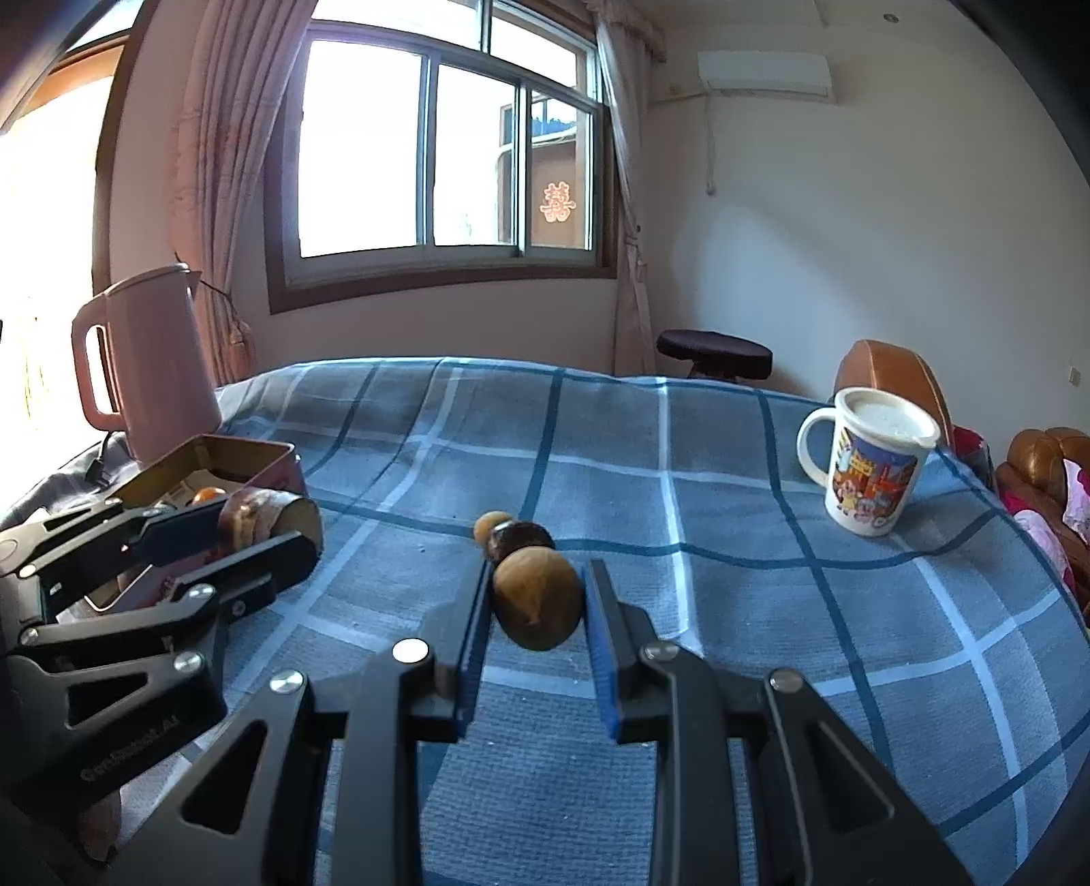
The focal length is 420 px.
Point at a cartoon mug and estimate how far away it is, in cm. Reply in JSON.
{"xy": [883, 438], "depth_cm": 21.6}
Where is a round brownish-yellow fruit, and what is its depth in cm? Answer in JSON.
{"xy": [535, 585], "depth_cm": 10.6}
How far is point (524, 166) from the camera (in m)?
1.550
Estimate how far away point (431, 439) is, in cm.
37.8
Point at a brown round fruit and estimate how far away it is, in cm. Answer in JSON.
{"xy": [509, 536], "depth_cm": 23.3}
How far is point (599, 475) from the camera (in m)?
0.336
